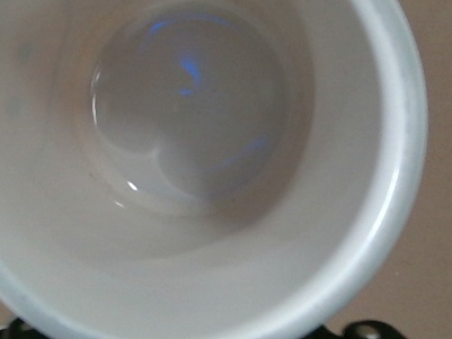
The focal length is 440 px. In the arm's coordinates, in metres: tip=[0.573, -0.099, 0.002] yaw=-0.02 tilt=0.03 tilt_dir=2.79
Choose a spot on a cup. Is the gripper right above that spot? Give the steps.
Cup: pixel (175, 100)
Going straight down, the gripper lands at: (170, 278)
Error right in the picture ≈ 0.002 m
Error up in the picture ≈ 0.067 m
Picture right, in the arm's axes = (cos(yaw), sin(yaw)) = (cos(-0.02), sin(-0.02)) = (1.000, -0.020)
Picture up, in the arm's axes = (-sin(yaw), cos(yaw)) = (0.020, 1.000)
Move = error right · picture right + error up · picture up = 0.002 · (1.000, -0.020) + 0.067 · (0.020, 1.000) = (0.003, 0.067) m
Goal = tip + move = (0.573, -0.099) + (0.003, 0.067) = (0.576, -0.032) m
Length of the move = √(0.003² + 0.067²) = 0.067 m
Lined up (within 0.02 m)? 0.067 ≥ 0.02, so no
